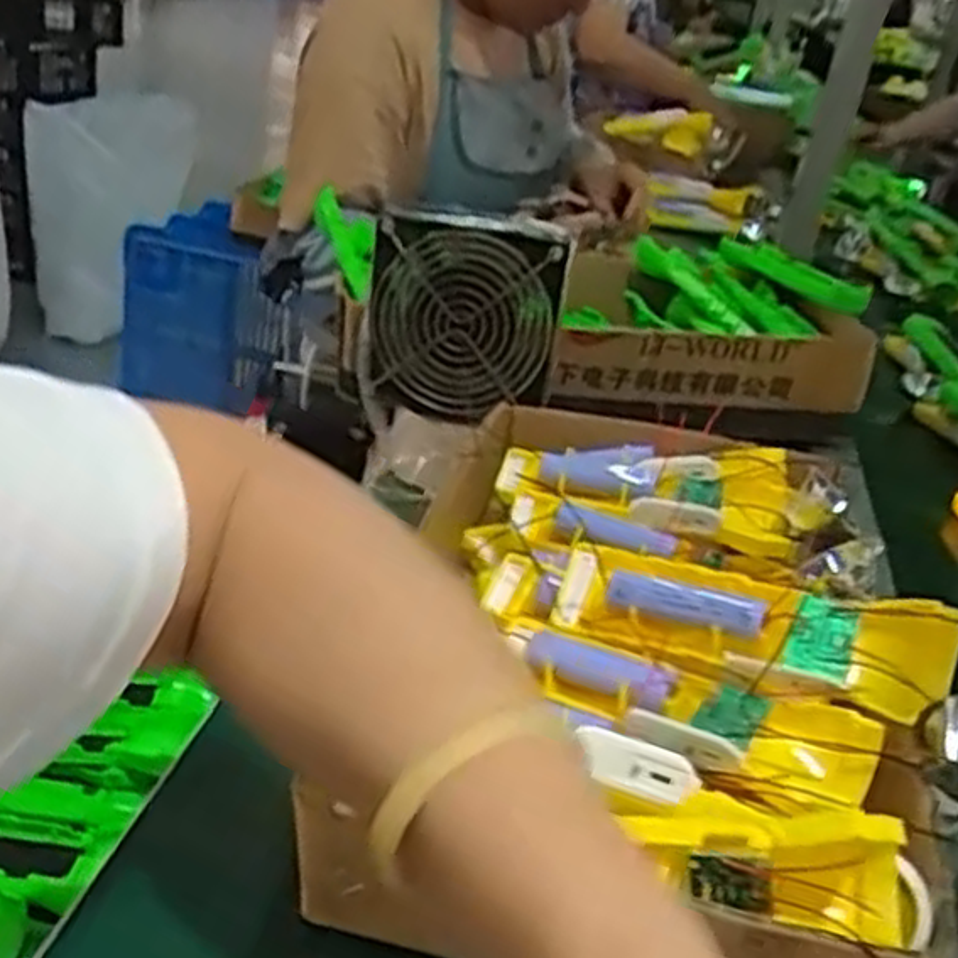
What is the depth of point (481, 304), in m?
0.704
